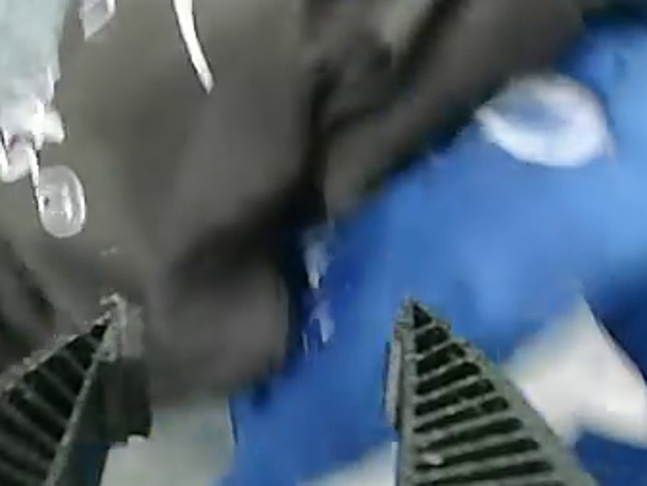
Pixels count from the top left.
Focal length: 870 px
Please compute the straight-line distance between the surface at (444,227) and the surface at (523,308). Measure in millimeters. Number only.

21

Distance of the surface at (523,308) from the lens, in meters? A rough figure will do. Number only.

0.17

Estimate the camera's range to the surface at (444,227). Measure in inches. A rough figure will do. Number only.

7

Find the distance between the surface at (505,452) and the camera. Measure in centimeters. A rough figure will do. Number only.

10

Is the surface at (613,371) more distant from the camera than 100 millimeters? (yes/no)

Yes

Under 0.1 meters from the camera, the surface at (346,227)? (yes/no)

No

